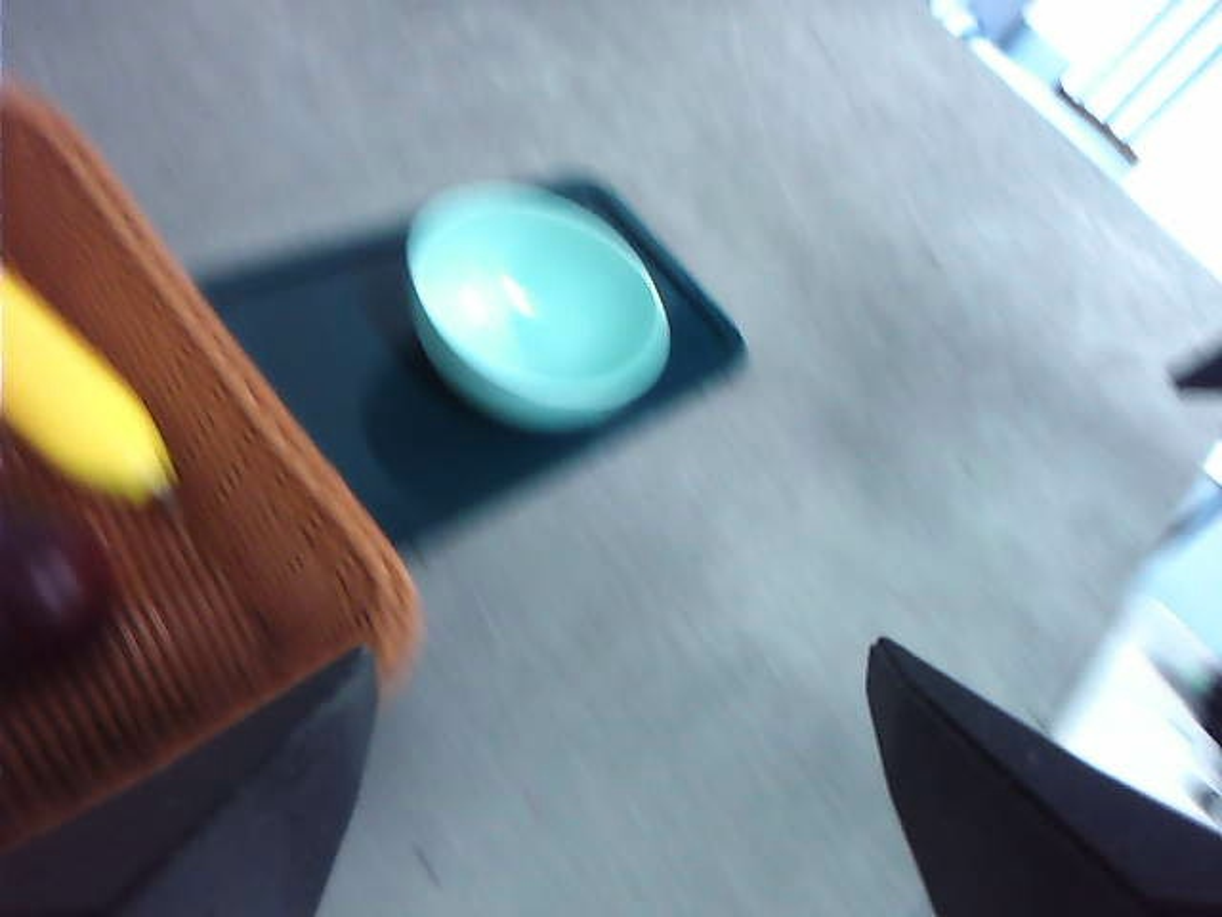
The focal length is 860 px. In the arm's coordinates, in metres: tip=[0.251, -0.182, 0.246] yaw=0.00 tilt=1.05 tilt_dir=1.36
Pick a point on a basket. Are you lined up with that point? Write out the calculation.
Basket: at (230, 574)
Going straight down, the gripper lands: below the image
Gap right in the image ≈ -0.081 m
Gap up in the image ≈ 0.111 m
Image right, in the arm's axes = (cos(yaw), sin(yaw)) = (cos(0.00), sin(0.00)) = (1.000, 0.000)
Image up, in the arm's axes = (-sin(yaw), cos(yaw)) = (0.000, 1.000)
Move = gap right * image right + gap up * image up = -0.081 * (1.000, 0.000) + 0.111 * (0.000, 1.000) = (-0.081, 0.111) m
Target = tip + move = (0.251, -0.182) + (-0.081, 0.111) = (0.170, -0.071) m
Length of the move = sqrt((-0.081)^2 + 0.111^2) = 0.137 m
Lined up (within 0.02 m)? 0.137 >= 0.02, so no
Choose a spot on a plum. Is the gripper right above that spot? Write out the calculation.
Plum: at (44, 581)
Going straight down, the gripper lands: below the image
Gap right in the image ≈ -0.120 m
Gap up in the image ≈ 0.072 m
Image right, in the arm's axes = (cos(yaw), sin(yaw)) = (cos(0.00), sin(0.00)) = (1.000, 0.000)
Image up, in the arm's axes = (-sin(yaw), cos(yaw)) = (0.000, 1.000)
Move = gap right * image right + gap up * image up = -0.120 * (1.000, 0.000) + 0.072 * (0.000, 1.000) = (-0.120, 0.072) m
Target = tip + move = (0.251, -0.182) + (-0.120, 0.072) = (0.131, -0.110) m
Length of the move = sqrt((-0.120)^2 + 0.072^2) = 0.140 m
Lined up (within 0.02 m)? 0.140 >= 0.02, so no
